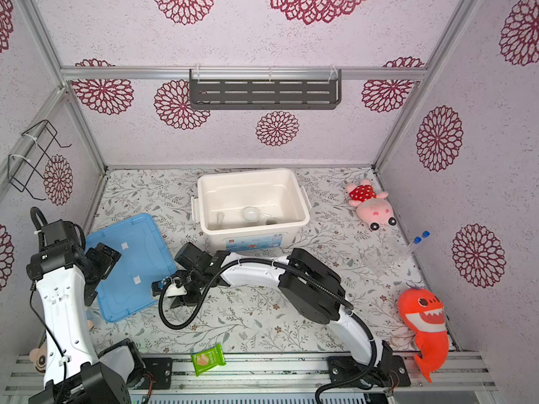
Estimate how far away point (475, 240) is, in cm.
80.1
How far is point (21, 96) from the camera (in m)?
0.797
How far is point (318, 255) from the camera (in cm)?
97.9
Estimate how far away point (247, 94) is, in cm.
96.1
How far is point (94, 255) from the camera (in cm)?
69.1
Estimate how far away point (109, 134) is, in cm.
115.3
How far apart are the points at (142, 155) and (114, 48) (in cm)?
44.2
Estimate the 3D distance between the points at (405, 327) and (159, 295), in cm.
69.6
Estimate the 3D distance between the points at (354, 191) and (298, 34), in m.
0.583
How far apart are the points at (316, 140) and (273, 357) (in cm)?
81.5
